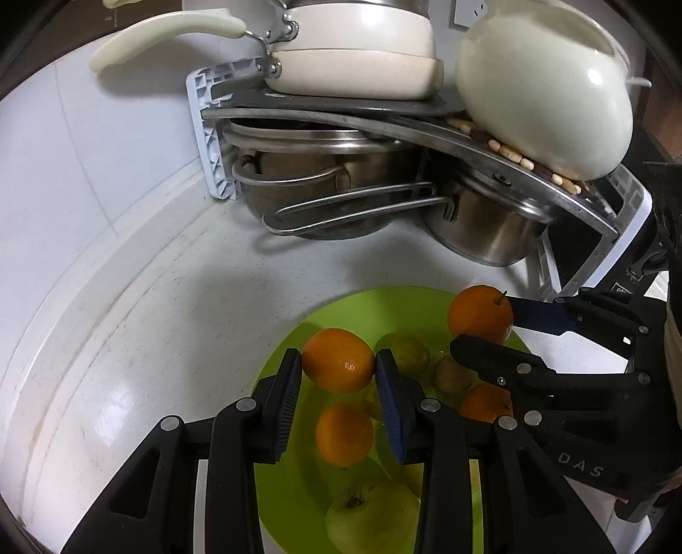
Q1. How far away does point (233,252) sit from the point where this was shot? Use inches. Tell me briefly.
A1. Close to 9.6 inches.

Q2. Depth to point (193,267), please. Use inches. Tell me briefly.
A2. Estimated at 9.1 inches.

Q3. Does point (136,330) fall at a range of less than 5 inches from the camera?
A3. no

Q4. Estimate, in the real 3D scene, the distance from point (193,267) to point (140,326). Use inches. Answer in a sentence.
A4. The distance is about 3.1 inches.

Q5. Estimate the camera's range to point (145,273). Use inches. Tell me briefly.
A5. 8.8 inches from the camera.

